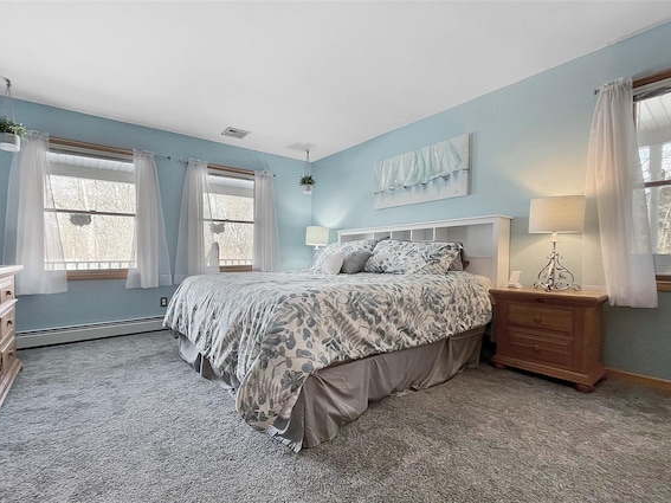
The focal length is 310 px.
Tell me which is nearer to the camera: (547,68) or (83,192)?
(547,68)

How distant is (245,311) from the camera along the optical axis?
67.8 inches

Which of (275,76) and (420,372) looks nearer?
(420,372)

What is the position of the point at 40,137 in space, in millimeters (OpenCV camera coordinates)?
(-2982, -1148, 3114)

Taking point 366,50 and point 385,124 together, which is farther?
point 385,124

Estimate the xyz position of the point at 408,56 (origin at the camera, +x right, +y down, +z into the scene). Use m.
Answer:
(0.56, -1.51, 2.44)

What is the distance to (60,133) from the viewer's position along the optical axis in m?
3.27

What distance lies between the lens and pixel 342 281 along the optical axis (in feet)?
7.19

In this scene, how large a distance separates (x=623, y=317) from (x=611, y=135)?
4.33ft

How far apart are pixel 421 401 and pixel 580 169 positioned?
2183mm

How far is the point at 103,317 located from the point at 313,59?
11.4ft

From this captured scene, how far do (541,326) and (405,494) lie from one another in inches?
66.5

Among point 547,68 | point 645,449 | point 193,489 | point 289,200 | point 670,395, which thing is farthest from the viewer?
point 289,200

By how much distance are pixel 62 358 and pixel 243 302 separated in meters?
2.19

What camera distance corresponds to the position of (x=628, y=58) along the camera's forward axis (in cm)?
230

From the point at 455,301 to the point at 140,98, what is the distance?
348 centimetres

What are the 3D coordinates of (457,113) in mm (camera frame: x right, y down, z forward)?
(1259, -1435, 3274)

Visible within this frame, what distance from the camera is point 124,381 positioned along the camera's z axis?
7.27ft

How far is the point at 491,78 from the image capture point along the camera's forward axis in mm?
2794

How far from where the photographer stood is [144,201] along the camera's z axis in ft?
11.8

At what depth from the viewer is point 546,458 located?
1409 mm

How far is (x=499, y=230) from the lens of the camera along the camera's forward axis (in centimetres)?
275

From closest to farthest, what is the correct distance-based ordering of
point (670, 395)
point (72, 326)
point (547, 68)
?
point (670, 395), point (547, 68), point (72, 326)
